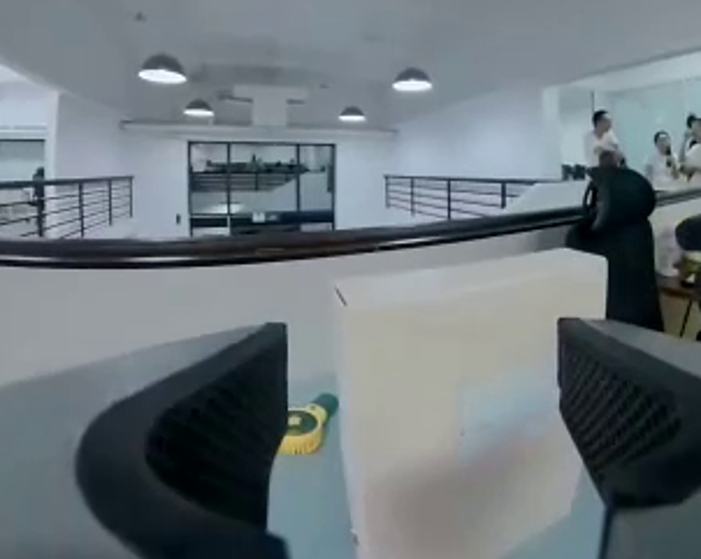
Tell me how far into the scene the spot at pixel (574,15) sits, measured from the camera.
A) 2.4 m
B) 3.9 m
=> A)
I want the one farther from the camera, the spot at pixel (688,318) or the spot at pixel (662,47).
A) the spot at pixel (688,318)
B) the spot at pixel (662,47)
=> B)
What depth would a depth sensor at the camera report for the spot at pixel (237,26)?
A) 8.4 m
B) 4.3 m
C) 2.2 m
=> B)
